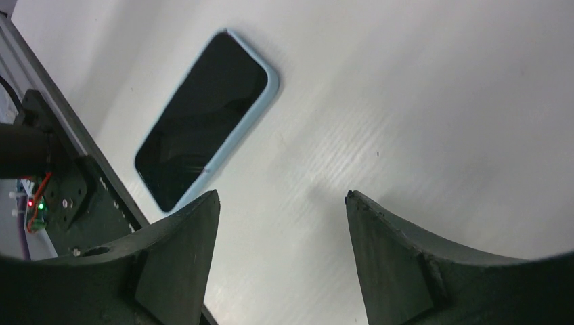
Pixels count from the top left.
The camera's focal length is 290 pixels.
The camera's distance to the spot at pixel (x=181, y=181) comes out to 237 mm.
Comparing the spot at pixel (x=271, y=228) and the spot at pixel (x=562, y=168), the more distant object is the spot at pixel (x=271, y=228).
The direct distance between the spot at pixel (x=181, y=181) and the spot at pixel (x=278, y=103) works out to 102 mm.
